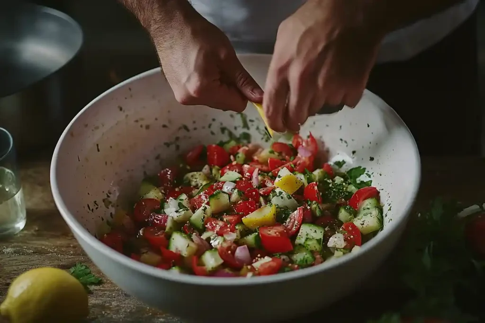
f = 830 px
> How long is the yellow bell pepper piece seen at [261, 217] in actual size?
End to end, the yellow bell pepper piece seen at [261, 217] spans about 3.4 centimetres.
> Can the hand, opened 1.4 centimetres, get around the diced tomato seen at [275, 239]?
Nope
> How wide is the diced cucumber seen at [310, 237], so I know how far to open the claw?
Edge to edge, the diced cucumber seen at [310, 237] spans 2.5 centimetres.
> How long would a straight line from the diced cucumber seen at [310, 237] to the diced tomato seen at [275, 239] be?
The straight-line distance between the diced cucumber seen at [310, 237] and the diced tomato seen at [275, 239] is 3.7 centimetres.
